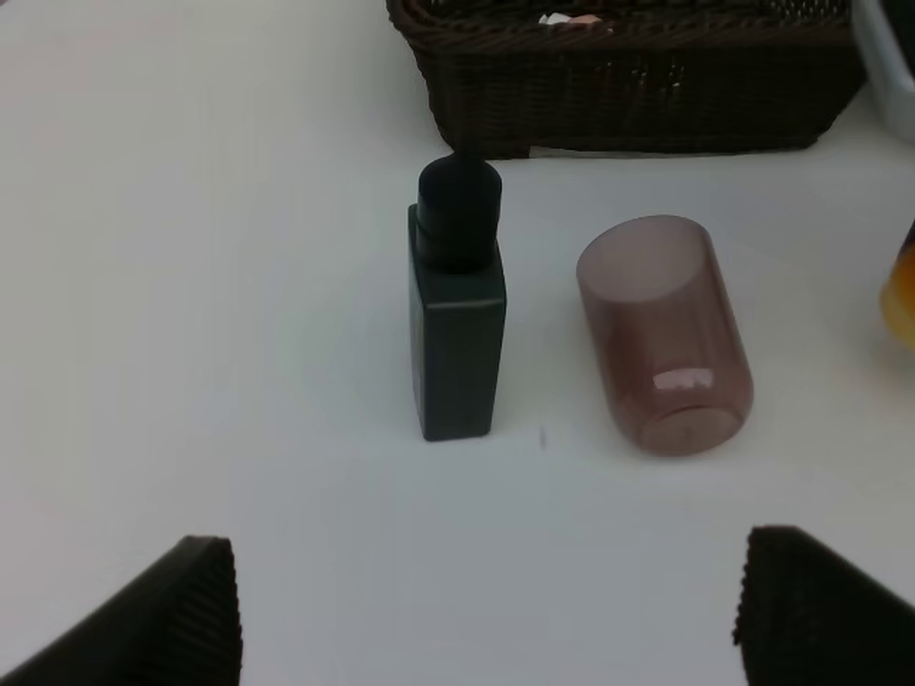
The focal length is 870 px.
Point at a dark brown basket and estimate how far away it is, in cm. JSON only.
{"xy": [672, 75], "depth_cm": 47.6}
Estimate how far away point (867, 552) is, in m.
0.39
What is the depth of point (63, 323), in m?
0.45
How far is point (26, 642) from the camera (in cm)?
35.2
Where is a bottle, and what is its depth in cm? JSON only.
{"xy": [455, 263], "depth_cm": 32.3}
